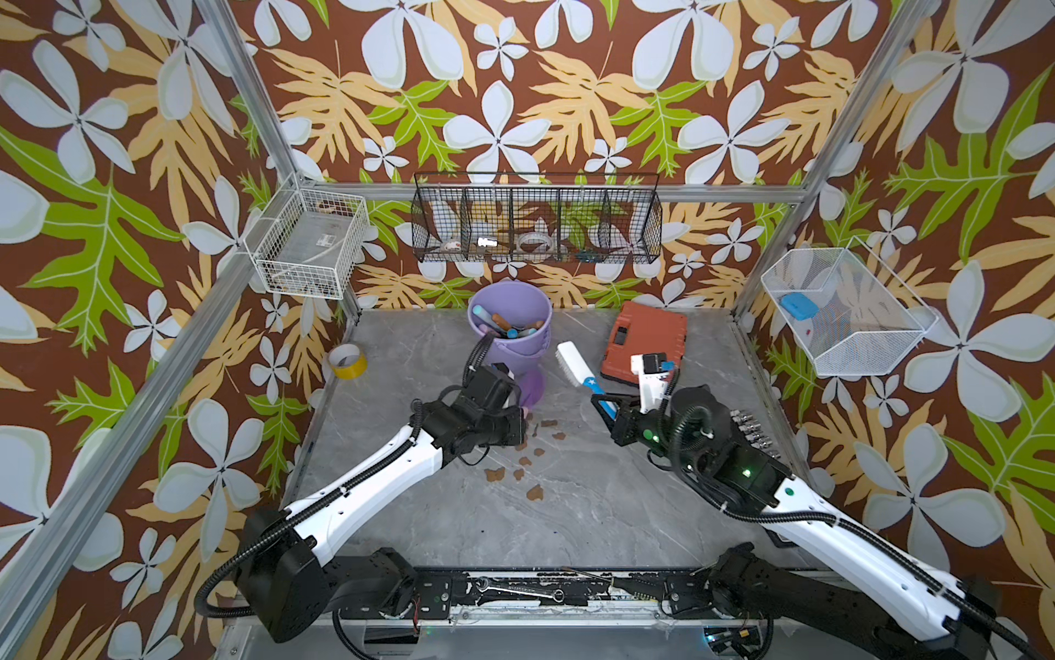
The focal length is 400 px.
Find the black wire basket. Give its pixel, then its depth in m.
(480, 216), 0.984 m
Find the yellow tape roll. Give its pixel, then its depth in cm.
(346, 361), 111.3 cm
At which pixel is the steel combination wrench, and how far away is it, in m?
(482, 585), 0.772 m
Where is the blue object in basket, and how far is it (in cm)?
(799, 305), 86.8 cm
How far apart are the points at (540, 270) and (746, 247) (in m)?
0.557
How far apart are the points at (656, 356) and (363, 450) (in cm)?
71.9
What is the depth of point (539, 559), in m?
0.804
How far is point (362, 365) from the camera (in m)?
1.071
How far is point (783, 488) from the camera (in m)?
0.490
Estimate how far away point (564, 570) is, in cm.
79.2
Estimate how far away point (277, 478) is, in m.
0.892
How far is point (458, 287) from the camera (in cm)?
118.7
